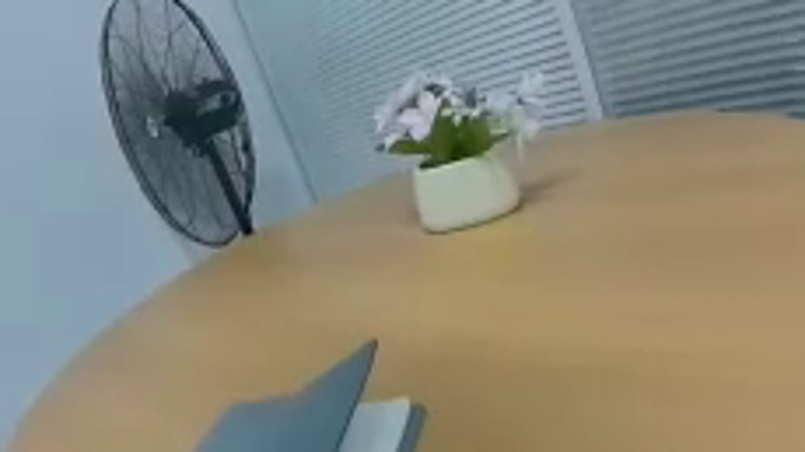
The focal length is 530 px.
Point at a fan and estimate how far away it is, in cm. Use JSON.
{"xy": [173, 99], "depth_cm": 144.5}
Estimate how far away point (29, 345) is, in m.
1.530
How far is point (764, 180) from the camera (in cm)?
40.4
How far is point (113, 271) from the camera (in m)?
1.680
